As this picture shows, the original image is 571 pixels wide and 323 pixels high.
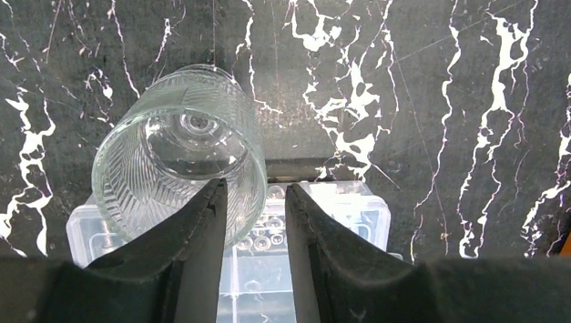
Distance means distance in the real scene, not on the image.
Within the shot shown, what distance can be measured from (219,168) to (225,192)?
12.8 cm

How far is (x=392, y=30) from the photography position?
0.818 ft

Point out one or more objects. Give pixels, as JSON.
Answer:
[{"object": "clear ribbed glass", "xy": [179, 156]}]

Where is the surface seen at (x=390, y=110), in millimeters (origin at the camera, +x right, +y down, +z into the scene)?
(71, -35, 272)

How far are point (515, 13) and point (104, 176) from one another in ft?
0.860

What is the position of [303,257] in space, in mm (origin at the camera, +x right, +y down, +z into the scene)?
(4, 23, 97)

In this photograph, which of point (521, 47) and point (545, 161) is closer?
point (521, 47)

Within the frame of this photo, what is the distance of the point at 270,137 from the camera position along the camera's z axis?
0.884ft

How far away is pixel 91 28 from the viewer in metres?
0.225

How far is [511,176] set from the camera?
12.11 inches

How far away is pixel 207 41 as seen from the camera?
0.237m

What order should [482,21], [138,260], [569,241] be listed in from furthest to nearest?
1. [569,241]
2. [482,21]
3. [138,260]

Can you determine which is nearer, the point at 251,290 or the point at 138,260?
the point at 138,260

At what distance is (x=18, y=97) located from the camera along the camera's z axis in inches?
9.28

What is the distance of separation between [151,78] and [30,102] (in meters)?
0.079

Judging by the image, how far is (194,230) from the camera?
95 mm

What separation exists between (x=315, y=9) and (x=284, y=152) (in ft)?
0.315

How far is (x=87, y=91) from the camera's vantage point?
24.0 centimetres
